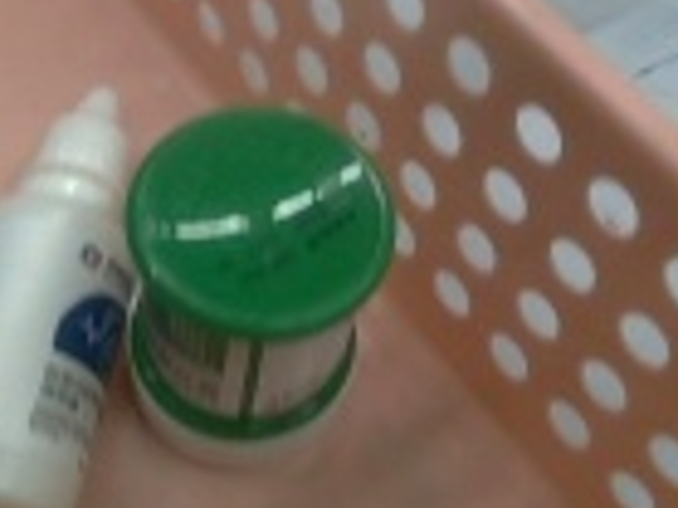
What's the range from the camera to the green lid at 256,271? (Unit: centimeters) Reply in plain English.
It's roughly 15.1 cm from the lens.

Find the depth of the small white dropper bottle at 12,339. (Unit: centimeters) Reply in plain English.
I'd say 16.5 cm.

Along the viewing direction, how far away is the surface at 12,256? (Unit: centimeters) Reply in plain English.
The camera is 17.1 cm from the surface at 12,256.

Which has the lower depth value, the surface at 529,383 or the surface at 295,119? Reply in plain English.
The surface at 295,119 sits closer.

